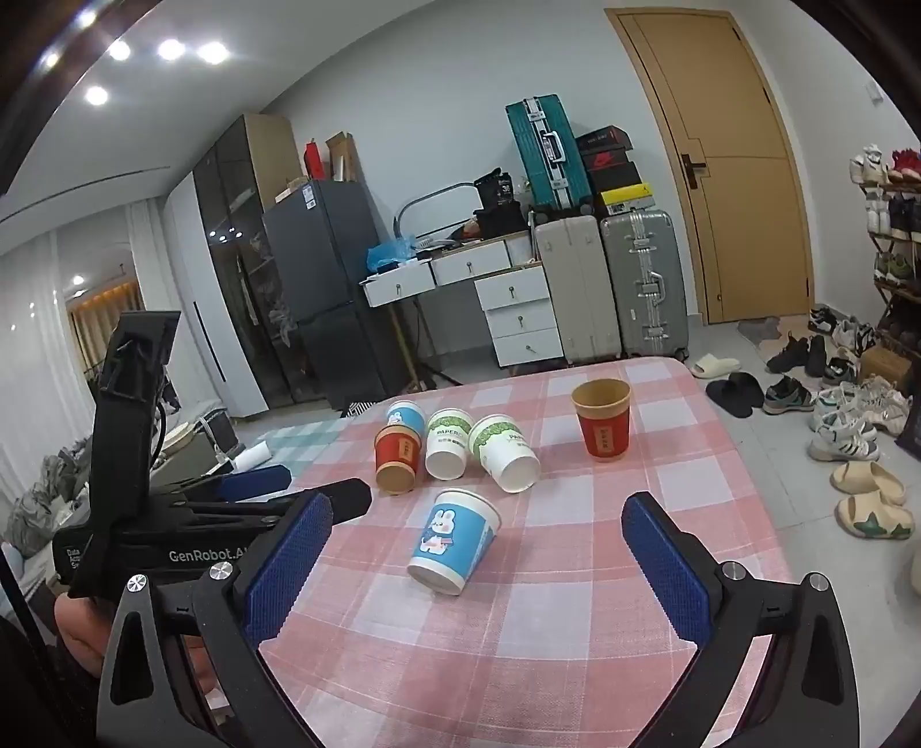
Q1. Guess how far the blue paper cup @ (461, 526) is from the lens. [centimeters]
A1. 30.7

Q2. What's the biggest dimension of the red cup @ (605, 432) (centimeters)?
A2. 9.8

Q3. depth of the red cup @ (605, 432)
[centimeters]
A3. 38.9

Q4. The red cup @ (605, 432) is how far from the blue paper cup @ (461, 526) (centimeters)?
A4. 19.8

